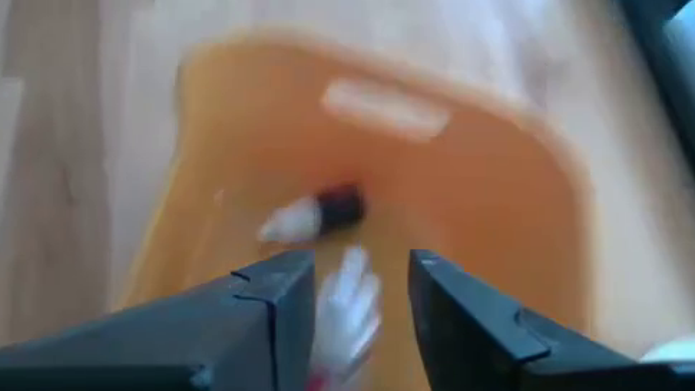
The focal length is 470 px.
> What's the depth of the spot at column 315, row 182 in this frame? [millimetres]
219 millimetres
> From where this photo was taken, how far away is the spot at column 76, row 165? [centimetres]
19.9 centimetres
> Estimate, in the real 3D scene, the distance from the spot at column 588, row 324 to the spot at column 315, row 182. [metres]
0.123 metres
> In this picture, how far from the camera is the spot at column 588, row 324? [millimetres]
150 millimetres
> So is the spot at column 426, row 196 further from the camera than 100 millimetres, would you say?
yes
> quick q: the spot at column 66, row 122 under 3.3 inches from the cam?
no
